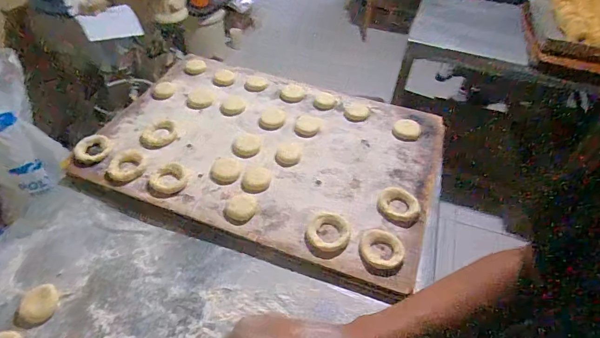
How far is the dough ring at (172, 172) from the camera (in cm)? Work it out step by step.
Edges: (148, 179), (188, 179)
Actual span ≈ 6.8 cm
Apparent span = 188 - 148 = 40 px
Focal length ≈ 370 px
Distance from the camera = focal length · actual span / apparent span = 370 · 6.8 / 40 = 62.9 cm
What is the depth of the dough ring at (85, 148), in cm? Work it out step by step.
Edges: (72, 149), (110, 149)
Actual span ≈ 6.9 cm
Apparent span = 110 - 72 = 38 px
Distance from the camera = focal length · actual span / apparent span = 370 · 6.9 / 38 = 67.2 cm
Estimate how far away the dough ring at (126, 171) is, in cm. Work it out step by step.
Edges: (106, 169), (145, 169)
Actual span ≈ 6.9 cm
Apparent span = 145 - 106 = 39 px
Distance from the camera = focal length · actual span / apparent span = 370 · 6.9 / 39 = 65.5 cm
